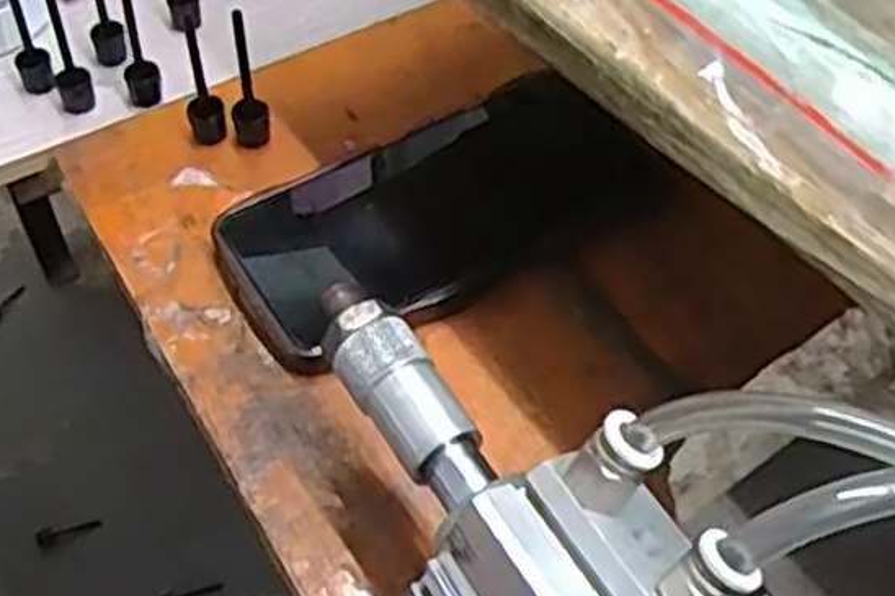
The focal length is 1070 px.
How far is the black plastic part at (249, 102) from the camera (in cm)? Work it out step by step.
Edges: (241, 10), (240, 147)
Actual span ≈ 5.4 cm
Span in pixels = √((241 - 240)² + (147 - 10)²) = 137 px
Depth = focal length × actual span / span in pixels = 1070 × 5.4 / 137 = 42.2 cm
